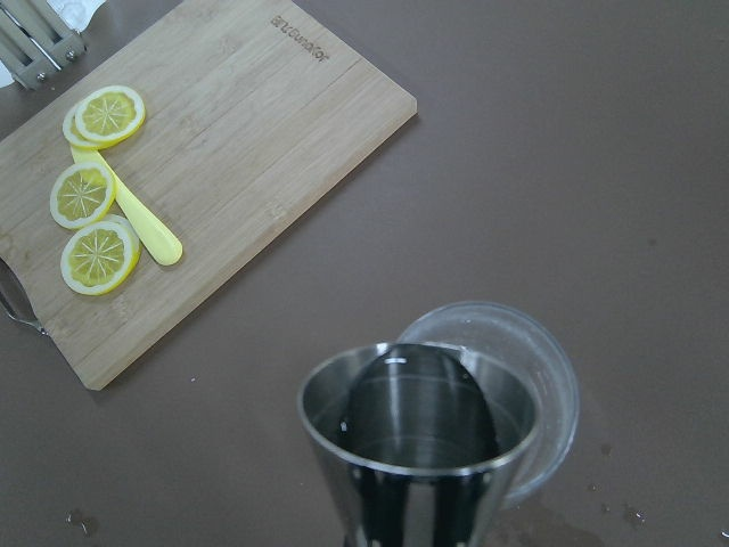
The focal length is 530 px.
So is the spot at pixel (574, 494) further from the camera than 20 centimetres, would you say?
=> yes
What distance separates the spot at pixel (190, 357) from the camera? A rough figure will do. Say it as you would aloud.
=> thirty-nine centimetres
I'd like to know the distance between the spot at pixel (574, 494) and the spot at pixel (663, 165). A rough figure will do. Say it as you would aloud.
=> twenty-five centimetres
